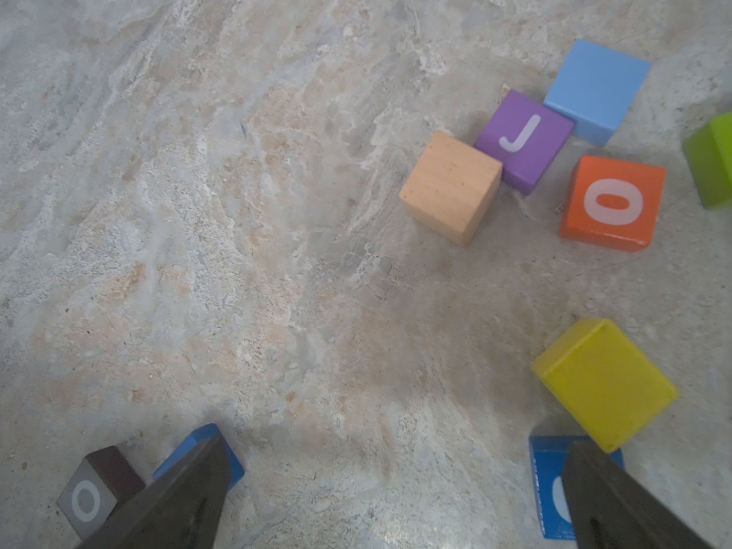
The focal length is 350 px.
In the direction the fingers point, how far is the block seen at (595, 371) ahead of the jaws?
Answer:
2.7 cm
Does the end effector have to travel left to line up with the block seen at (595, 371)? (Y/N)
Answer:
N
